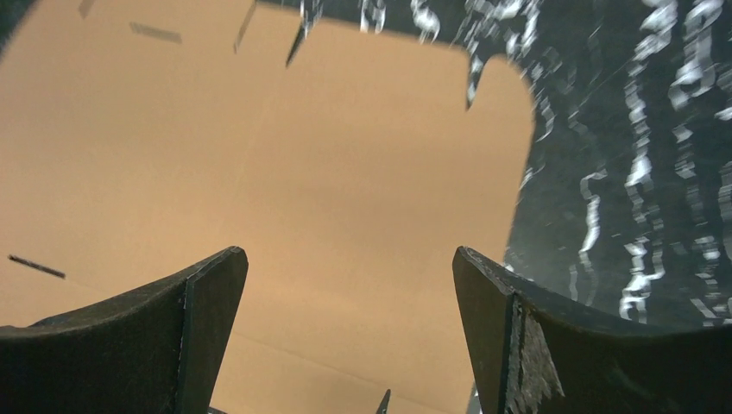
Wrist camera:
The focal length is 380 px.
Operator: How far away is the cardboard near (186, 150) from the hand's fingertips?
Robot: 27.1 centimetres.
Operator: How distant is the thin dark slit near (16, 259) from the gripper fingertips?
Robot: 36.5 centimetres.
